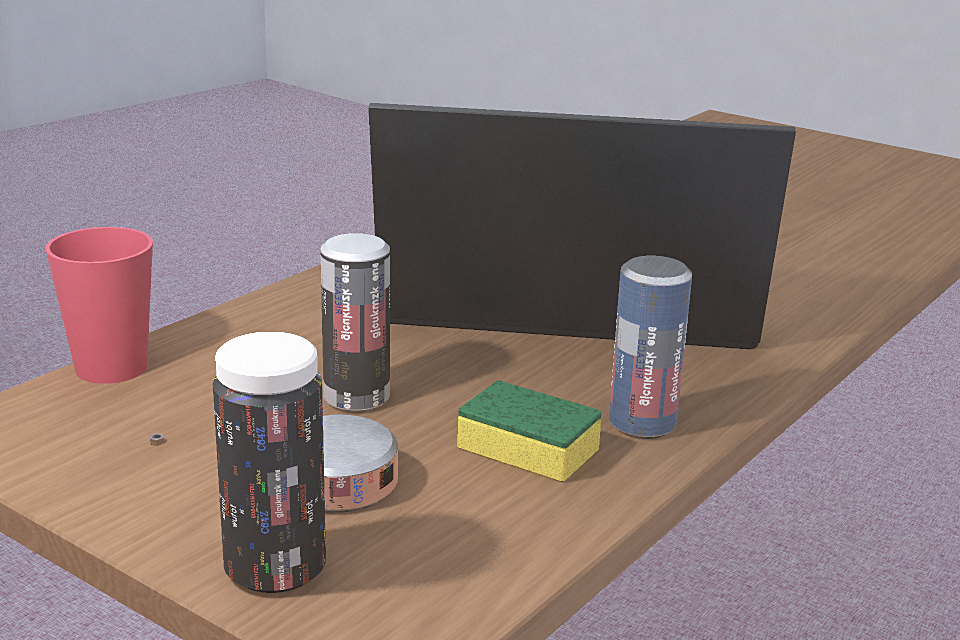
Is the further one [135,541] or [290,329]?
[290,329]

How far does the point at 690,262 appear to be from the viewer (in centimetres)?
110.2

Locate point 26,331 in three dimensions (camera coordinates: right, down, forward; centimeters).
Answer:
(-94.6, 2.4, 269.2)

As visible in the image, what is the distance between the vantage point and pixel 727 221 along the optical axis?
3.525ft

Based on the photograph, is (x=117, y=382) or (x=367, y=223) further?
(x=367, y=223)

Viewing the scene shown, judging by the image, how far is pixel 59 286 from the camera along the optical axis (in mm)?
1019

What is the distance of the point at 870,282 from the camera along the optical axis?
130.8 cm

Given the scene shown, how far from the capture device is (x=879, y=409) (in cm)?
248.3

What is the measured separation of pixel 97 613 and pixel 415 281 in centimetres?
95.4

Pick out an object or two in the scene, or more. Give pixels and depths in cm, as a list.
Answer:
- sponge [529,430]: 93.0 cm
- cup [104,299]: 101.4 cm

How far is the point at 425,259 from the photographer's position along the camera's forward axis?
3.710 feet

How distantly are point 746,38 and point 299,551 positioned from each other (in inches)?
114.26

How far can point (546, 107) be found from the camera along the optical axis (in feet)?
12.943

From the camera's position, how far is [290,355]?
0.757 metres

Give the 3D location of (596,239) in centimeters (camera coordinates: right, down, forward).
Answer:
(9.9, -6.9, 109.9)

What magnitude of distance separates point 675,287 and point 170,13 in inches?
148.98

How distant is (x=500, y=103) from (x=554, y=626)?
3.363 metres

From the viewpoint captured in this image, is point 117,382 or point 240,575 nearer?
point 240,575
